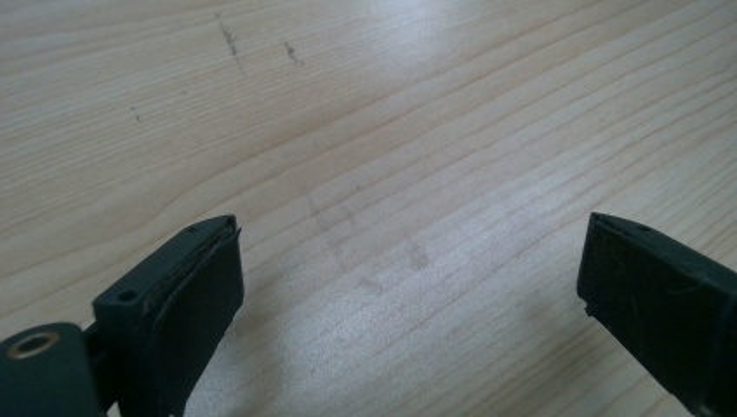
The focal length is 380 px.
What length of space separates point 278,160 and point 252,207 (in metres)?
0.020

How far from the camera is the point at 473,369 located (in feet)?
0.329

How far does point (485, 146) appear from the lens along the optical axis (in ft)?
0.440

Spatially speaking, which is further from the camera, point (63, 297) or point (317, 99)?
point (317, 99)

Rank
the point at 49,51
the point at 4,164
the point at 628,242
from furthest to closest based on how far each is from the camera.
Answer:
the point at 49,51 > the point at 4,164 > the point at 628,242

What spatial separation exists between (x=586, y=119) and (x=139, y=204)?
161mm

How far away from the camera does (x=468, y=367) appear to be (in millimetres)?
100

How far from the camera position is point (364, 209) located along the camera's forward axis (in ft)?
0.403

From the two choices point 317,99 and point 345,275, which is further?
point 317,99

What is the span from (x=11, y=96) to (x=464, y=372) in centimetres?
19.2

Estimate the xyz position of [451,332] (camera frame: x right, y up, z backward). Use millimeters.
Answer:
(23, -34, -105)

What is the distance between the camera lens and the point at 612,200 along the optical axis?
124 mm

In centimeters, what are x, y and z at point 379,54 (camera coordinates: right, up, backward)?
(0.4, 6.4, -15.6)

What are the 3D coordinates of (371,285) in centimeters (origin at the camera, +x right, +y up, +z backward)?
(0.1, -2.3, -11.1)

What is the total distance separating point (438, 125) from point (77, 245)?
0.415ft

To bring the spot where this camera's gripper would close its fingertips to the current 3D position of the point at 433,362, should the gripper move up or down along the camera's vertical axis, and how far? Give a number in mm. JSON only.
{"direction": "down", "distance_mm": 34}

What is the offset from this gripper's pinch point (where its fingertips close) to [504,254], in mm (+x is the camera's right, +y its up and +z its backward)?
(32, -7, -2)

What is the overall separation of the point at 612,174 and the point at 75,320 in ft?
0.574

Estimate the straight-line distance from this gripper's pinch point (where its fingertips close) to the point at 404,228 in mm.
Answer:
7

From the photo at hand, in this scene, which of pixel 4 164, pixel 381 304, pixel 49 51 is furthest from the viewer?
pixel 49 51

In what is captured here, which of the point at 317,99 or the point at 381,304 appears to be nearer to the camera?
the point at 381,304

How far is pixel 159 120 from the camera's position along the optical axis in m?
0.141

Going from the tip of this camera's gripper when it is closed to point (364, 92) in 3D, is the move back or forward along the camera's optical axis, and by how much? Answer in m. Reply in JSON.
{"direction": "forward", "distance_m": 0.033}

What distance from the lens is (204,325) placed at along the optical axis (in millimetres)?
73

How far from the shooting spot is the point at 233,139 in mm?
136

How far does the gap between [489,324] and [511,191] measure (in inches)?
1.77

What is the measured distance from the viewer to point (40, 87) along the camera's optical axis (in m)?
0.148
